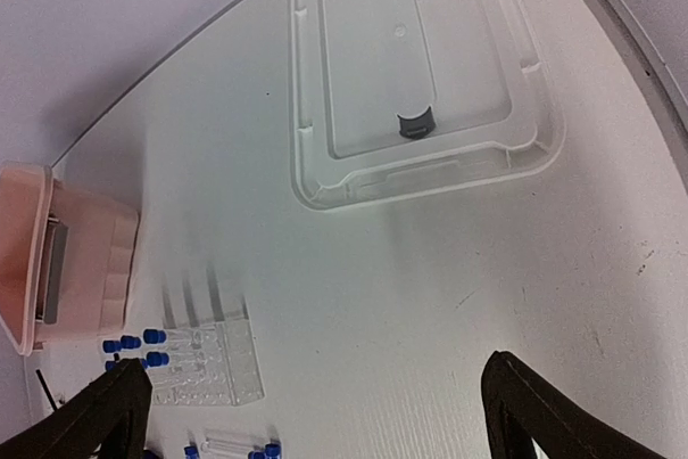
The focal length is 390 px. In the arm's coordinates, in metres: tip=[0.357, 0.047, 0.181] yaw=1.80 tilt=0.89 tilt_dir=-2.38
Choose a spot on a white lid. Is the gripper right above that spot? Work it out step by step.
White lid: pixel (404, 32)
Where the gripper would land: (458, 322)
Offset right in the picture: about -0.017 m
Offset up in the picture: about 0.235 m
Picture right, in the arm's axes = (cos(yaw), sin(yaw)) = (cos(1.80), sin(1.80)) = (-0.227, 0.974)
Picture up, in the arm's axes = (-sin(yaw), cos(yaw)) = (-0.974, -0.227)
Move = offset right * picture right + offset up * picture up = -0.017 * (-0.227, 0.974) + 0.235 * (-0.974, -0.227) = (-0.225, -0.070) m
Goal = tip + move = (0.357, 0.047) + (-0.225, -0.070) = (0.132, -0.023) m
Length of the move = sqrt((-0.225)^2 + (-0.070)^2) = 0.236 m
Lined up (within 0.02 m)? 0.236 >= 0.02, so no
